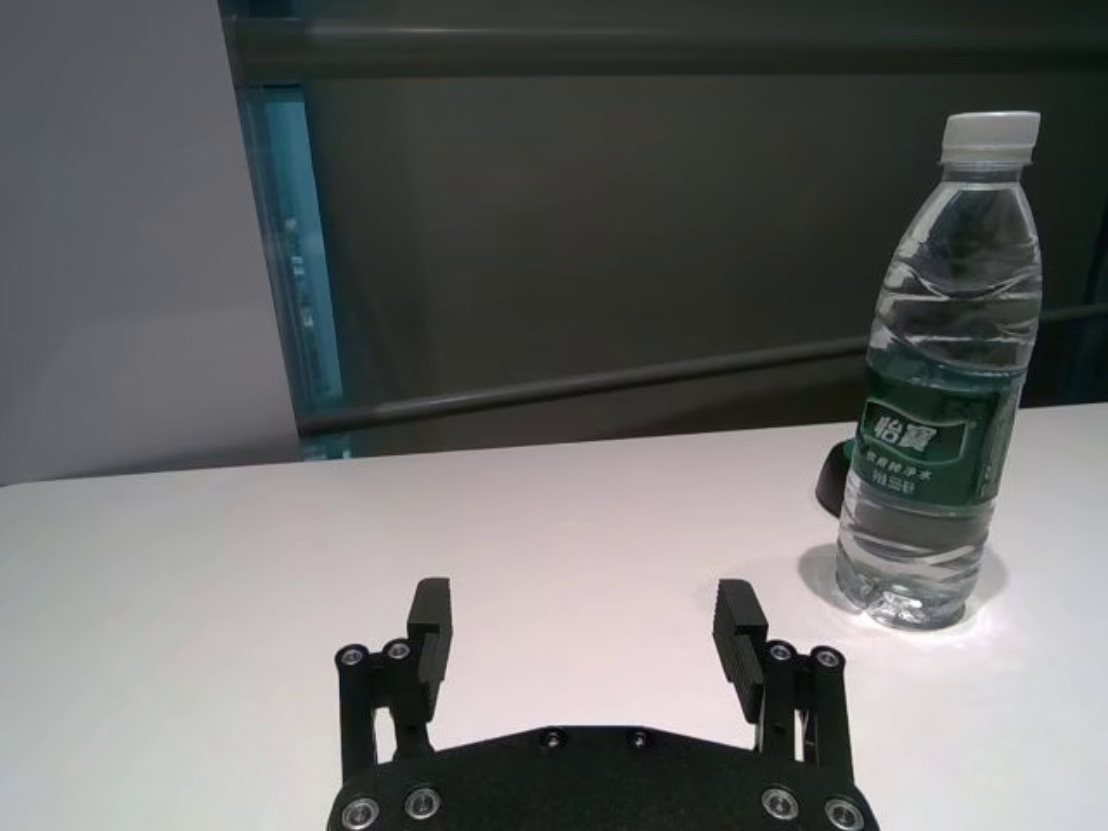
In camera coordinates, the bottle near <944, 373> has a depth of 28.0 centimeters.
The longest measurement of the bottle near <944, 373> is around 23.2 centimeters.
